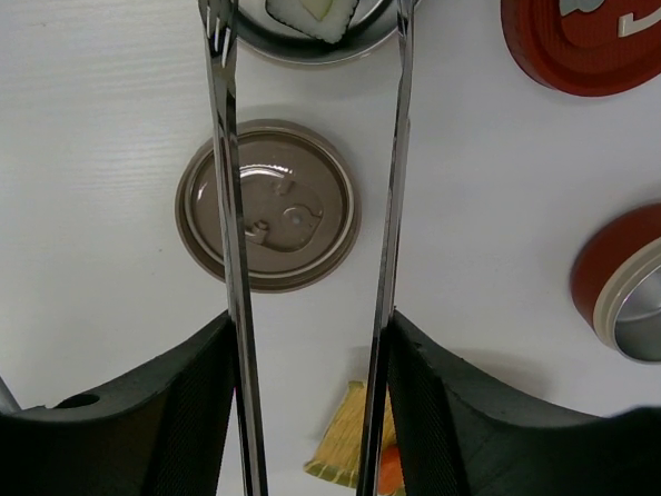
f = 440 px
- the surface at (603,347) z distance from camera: 15.4 inches
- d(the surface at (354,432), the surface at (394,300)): 5.3 inches
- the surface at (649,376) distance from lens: 16.6 inches
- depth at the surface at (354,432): 15.2 inches
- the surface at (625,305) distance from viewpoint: 13.9 inches
